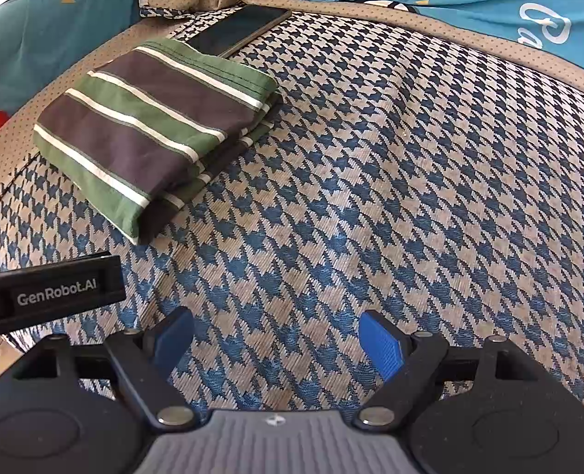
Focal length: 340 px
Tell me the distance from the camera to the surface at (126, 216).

20.6 cm

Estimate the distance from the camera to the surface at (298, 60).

33.5 cm

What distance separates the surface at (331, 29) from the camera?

36.8 cm

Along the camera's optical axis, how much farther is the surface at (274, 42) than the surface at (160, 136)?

12.3 cm

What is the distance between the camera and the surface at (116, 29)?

38.5 cm

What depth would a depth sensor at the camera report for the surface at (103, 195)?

21.6 cm

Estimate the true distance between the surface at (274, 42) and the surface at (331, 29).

7.6 cm

